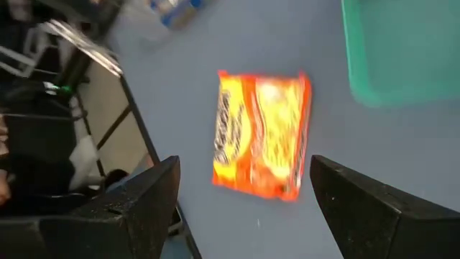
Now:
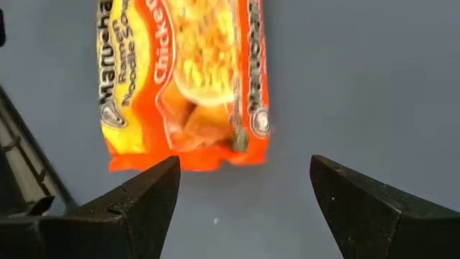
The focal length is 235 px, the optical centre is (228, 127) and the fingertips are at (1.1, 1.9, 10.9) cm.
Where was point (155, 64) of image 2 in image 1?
[250, 143]
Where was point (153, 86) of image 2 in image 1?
[247, 153]
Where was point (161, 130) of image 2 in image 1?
[246, 173]
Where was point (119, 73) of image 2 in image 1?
[229, 139]
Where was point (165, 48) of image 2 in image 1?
[257, 138]
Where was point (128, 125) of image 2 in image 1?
[229, 166]
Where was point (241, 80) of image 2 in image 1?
[294, 165]
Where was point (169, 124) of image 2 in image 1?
[253, 172]
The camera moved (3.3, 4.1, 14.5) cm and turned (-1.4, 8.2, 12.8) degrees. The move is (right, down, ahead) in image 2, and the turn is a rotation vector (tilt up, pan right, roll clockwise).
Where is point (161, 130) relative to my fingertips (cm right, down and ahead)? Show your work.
In image 1: (246, 173)
Lens distortion: small
Corrected for the turn = (246, 173) rotated by (1.4, -8.2, -12.8) degrees = (222, 166)
Shift in x = 222 - 161 = 61 px
Pixels from centre = 222 - 228 = -6 px
Depth = (focal length · move right - pixels from centre · move ahead) / shift = (235 · 3.3 - (-6) · 14.5) / 61 = (775.5 - (-87)) / 61 = 862.5 / 61 = 14.1 cm
Right of the camera = (x - centre x) · depth / focal length = (161 - 228) · 14.1 / 235 = -4.0 cm
Down from the camera = (y - centre y) · depth / focal length = (130 - 127) · 14.1 / 235 = 0.2 cm
From the fingertips = (right, down, depth) - fingertips = (-4.0, 0.2, 14.1) - (1.1, 1.9, 10.9) = (-5.1, -1.7, 3.2) cm
If I closed now, would that point be between the fingertips? no
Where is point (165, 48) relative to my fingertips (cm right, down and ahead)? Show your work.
In image 1: (257, 138)
Lens distortion: small
Corrected for the turn = (257, 138) rotated by (1.4, -8.2, -12.8) degrees = (225, 129)
Shift in y = 129 - 48 = 81 px
Pixels from centre = 129 - 127 = 2 px
Depth = (focal length · move down - pixels from centre · move ahead) / shift = (235 · 4.1 - 2 · 14.5) / 81 = (963.5 - 29) / 81 = 934.5 / 81 = 11.5 cm
Right of the camera = (x - centre x) · depth / focal length = (165 - 228) · 11.5 / 235 = -3.1 cm
Down from the camera = (y - centre y) · depth / focal length = (48 - 127) · 11.5 / 235 = -3.9 cm
From the fingertips = (right, down, depth) - fingertips = (-3.1, -3.9, 11.5) - (1.1, 1.9, 10.9) = (-4.2, -5.8, 0.6) cm
If I closed now, would that point be between the fingertips? no
